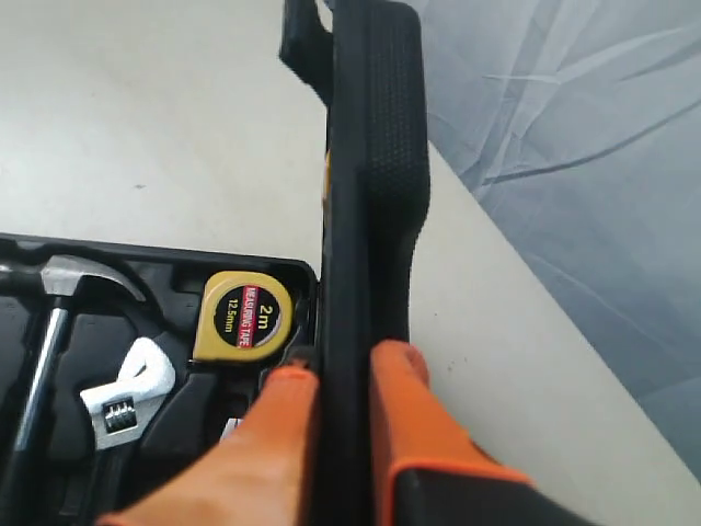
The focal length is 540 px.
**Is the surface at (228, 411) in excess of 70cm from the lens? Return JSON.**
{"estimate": false}

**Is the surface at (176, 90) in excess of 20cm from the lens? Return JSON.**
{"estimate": true}

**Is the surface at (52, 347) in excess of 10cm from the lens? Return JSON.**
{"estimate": true}

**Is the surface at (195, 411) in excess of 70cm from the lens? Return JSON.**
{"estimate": false}

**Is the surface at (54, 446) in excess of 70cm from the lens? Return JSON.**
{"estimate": false}

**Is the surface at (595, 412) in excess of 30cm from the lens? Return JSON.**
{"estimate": true}

